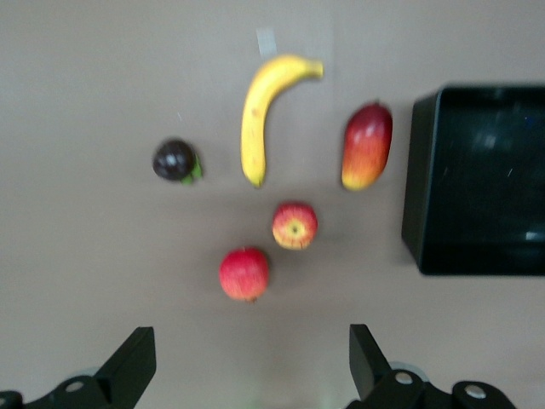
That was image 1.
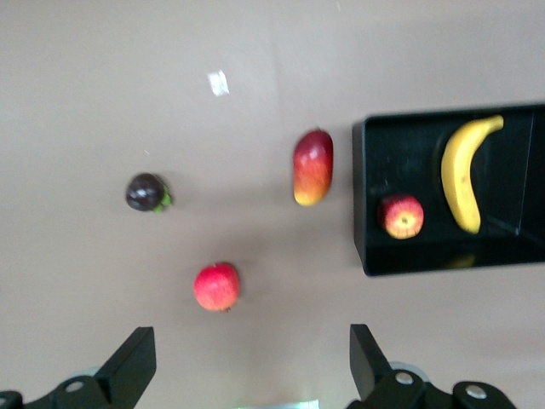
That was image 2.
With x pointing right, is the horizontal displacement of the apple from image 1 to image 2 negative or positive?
positive
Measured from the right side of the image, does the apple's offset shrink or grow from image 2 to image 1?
grow
